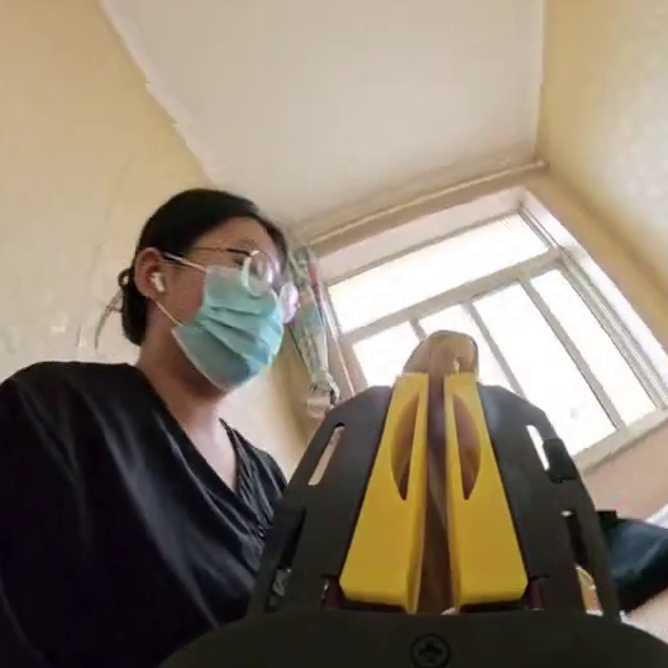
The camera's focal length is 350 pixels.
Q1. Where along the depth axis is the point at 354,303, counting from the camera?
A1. 2.89 m.

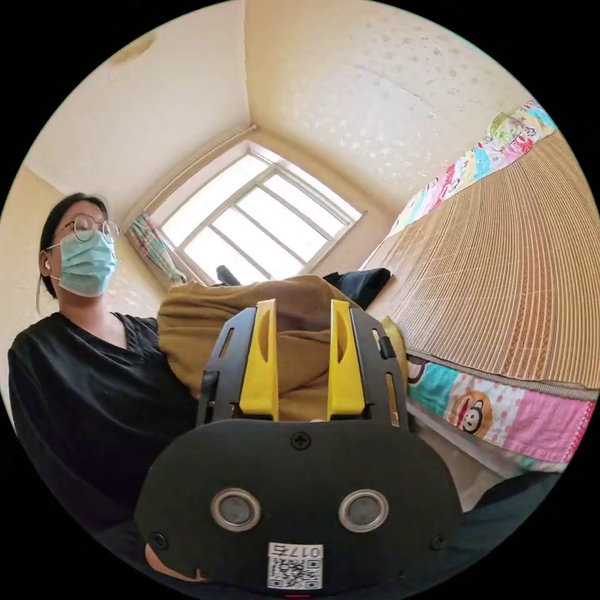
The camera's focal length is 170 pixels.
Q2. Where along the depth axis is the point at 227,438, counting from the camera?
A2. 0.04 m.

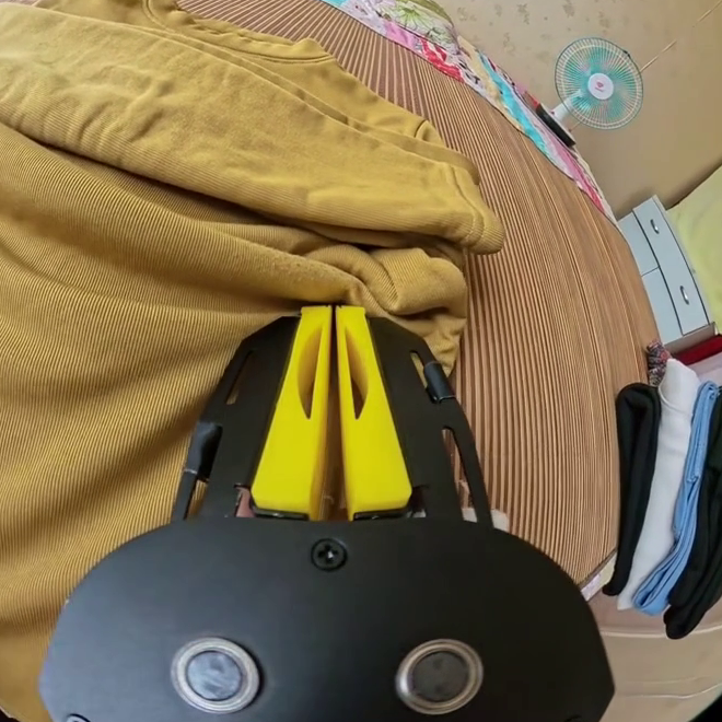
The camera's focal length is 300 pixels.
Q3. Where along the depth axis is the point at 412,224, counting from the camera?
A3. 0.16 m.

